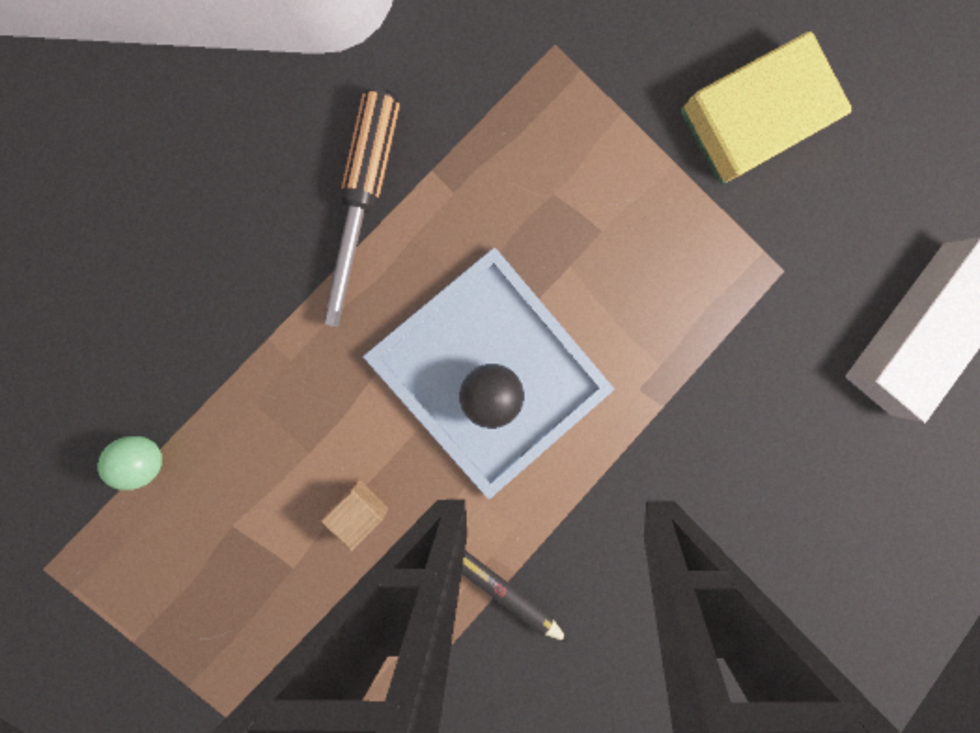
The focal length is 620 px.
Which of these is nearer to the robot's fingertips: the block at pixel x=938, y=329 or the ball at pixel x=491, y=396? the ball
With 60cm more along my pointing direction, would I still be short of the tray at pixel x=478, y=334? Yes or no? no
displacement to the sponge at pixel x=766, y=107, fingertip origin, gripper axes right: 13.5cm, up: 4.4cm, forward: 33.1cm
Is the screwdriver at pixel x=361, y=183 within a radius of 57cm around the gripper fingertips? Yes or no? yes
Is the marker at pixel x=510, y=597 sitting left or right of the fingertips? left
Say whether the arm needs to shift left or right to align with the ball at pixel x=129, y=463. left
